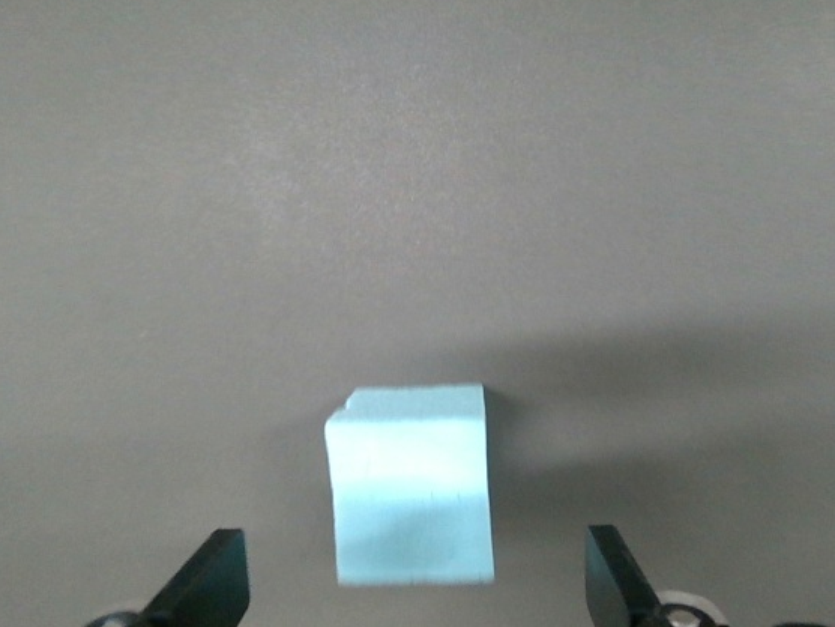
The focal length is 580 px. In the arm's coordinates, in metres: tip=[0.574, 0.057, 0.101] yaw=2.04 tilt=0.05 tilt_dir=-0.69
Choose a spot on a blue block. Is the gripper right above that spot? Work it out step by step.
Blue block: pixel (406, 447)
Going straight down, the gripper lands at: (431, 509)
Error right in the picture ≈ -0.008 m
Error up in the picture ≈ 0.022 m
Picture right, in the arm's axes = (cos(yaw), sin(yaw)) = (cos(2.04), sin(2.04)) = (-0.452, 0.892)
Picture up, in the arm's axes = (-sin(yaw), cos(yaw)) = (-0.892, -0.452)
Move = error right × picture right + error up × picture up = -0.008 × (-0.452, 0.892) + 0.022 × (-0.892, -0.452) = (-0.016, -0.017) m
New position = tip + move = (0.574, 0.057) + (-0.016, -0.017) = (0.558, 0.040) m
Length of the move = √((-0.016)² + (-0.017)²) = 0.023 m
Lined up (within 0.02 m)? 0.023 ≥ 0.02, so no
